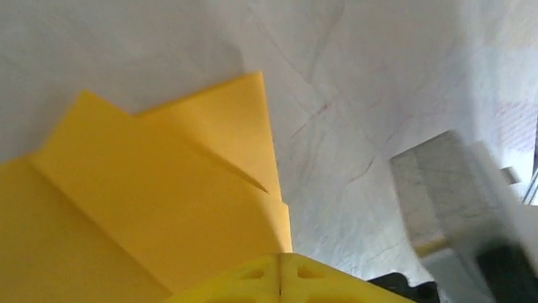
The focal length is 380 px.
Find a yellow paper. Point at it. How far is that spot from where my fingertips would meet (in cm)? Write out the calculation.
Where the fingertips would meet: at (279, 275), depth ≈ 9.3 cm
Yellow paper: at (168, 205), depth ≈ 11.4 cm
Forward = object depth − fingertip depth = 11.4 − 9.3 = 2.1 cm
Right of the fingertips ≈ -3.3 cm
Down from the fingertips ≈ -1.3 cm
Distance = √(forward² + right² + down²) = √(2.1² + (-3.3)² + (-1.3)²) = 4.1 cm
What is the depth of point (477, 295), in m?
0.098
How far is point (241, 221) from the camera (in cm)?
13.6
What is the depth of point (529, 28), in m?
0.433
